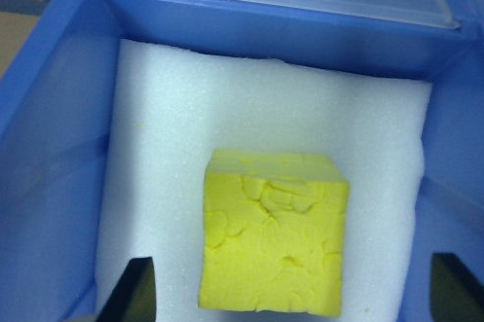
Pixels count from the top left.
* **the yellow block breadth:** 58 mm
* **the blue bin-the yellow block closer to camera:** the blue bin
* **distance from the blue bin at pixel (18,161) to the yellow block at pixel (275,231):** 101 mm
